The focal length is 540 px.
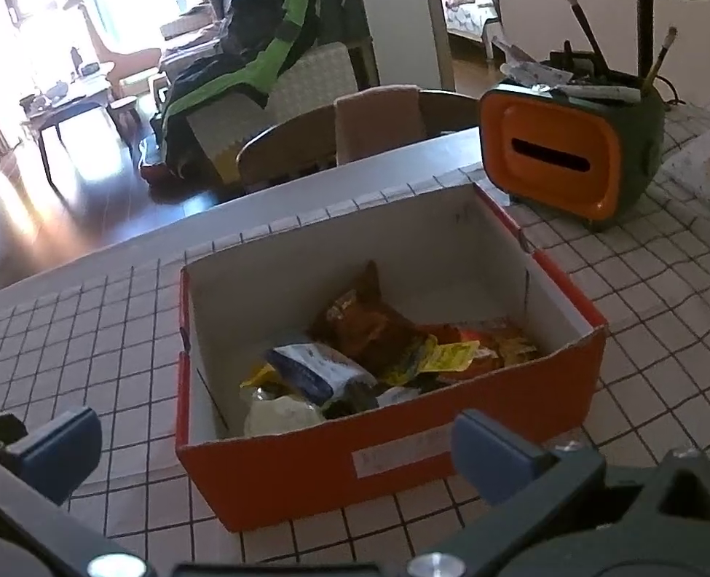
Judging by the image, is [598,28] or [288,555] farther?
[598,28]

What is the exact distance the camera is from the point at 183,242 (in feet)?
2.261

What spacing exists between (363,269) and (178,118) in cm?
167.0

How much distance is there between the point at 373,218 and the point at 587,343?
0.735ft

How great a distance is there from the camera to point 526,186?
1.913 ft

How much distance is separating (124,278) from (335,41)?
172.1 centimetres

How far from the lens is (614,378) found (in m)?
0.402

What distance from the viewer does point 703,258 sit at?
1.589 feet

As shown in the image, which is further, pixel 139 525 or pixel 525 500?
pixel 139 525

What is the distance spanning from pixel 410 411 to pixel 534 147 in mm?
370

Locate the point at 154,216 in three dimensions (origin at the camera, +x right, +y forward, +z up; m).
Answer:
(-0.988, 2.544, 0.360)

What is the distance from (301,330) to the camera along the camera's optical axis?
1.639 feet

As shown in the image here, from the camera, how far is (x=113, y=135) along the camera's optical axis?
3594 mm

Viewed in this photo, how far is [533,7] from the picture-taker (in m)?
1.065

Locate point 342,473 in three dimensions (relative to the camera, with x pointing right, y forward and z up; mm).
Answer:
(-6, 327, -116)

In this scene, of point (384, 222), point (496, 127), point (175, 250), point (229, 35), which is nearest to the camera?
point (384, 222)

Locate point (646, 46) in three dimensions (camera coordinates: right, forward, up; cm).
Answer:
(42.6, 63.4, 33.6)

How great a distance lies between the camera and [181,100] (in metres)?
1.817

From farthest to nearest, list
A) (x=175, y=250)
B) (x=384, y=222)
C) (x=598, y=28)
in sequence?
(x=598, y=28) → (x=175, y=250) → (x=384, y=222)

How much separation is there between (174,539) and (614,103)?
0.558 metres

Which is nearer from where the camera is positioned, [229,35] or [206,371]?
[206,371]

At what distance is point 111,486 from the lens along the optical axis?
1.315 ft

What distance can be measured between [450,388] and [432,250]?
21.8cm
